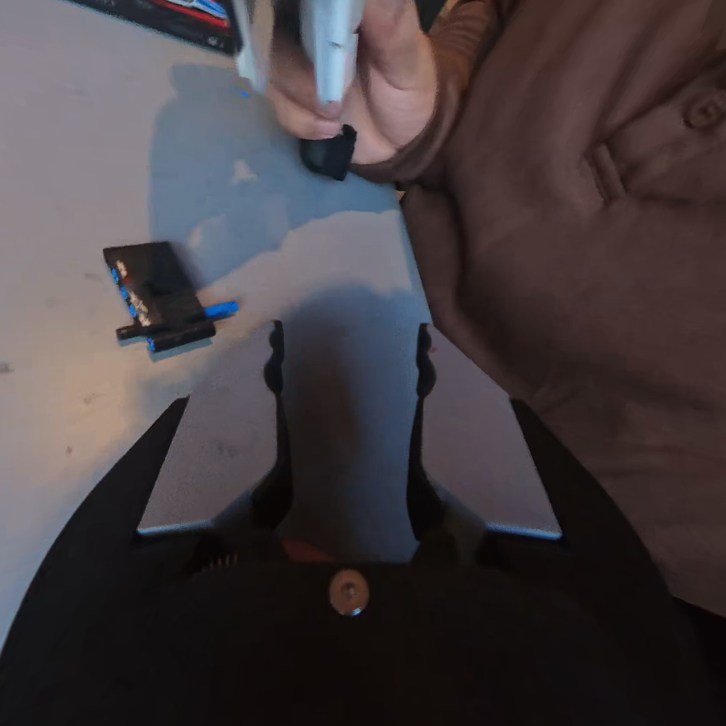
Weighing point <283, 479> against point <12, 202> for camera distance, the nearer is point <283, 479>.
Point <178, 152> has a depth from the camera of 16.8 cm.
The distance between the lens and point <531, 635> is 4.7 cm.
Point <283, 479> lies at a distance from point <491, 37> of about 34.3 cm.
A string stretched from point <11, 324> to point <232, 312> would measure 7.4 cm.
